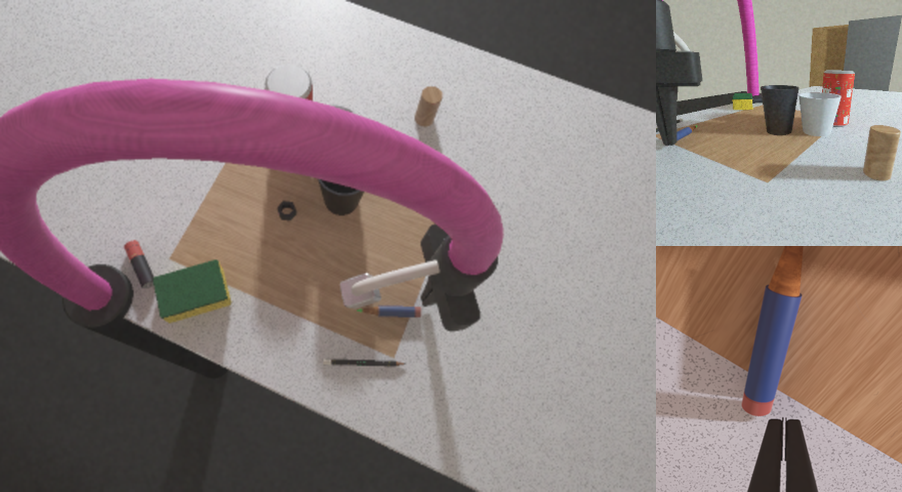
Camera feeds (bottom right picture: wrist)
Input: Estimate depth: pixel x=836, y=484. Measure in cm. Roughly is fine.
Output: 18 cm or so.
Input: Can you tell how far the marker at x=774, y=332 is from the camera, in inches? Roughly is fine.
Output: That's 5 in.
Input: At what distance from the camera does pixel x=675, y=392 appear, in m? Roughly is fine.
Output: Around 0.15 m.
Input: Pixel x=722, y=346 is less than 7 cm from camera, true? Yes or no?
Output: No
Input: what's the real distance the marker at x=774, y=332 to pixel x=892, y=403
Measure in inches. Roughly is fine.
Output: Roughly 3 in.
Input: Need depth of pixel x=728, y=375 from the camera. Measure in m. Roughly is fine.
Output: Approximately 0.15 m.
